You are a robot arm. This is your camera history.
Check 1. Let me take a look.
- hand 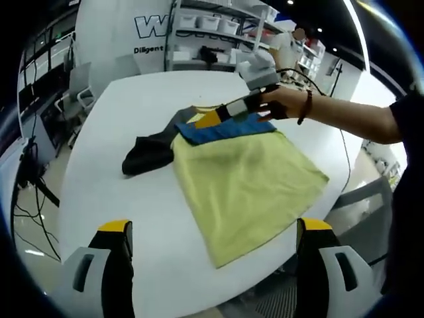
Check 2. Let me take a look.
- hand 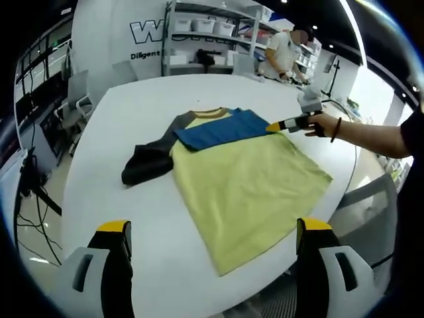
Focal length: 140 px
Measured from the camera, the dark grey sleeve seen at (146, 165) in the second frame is 25.1cm away.
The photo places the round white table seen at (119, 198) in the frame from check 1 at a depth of 20.2cm.
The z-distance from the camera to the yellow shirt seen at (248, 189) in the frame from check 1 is 26.0cm.
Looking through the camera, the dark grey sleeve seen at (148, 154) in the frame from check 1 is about 26.1cm away.
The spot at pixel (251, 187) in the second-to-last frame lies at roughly 26.4cm from the camera.
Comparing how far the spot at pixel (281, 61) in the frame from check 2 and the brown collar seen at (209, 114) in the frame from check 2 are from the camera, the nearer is the brown collar seen at (209, 114) in the frame from check 2.
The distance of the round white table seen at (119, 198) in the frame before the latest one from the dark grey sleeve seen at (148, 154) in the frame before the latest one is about 10.6cm.
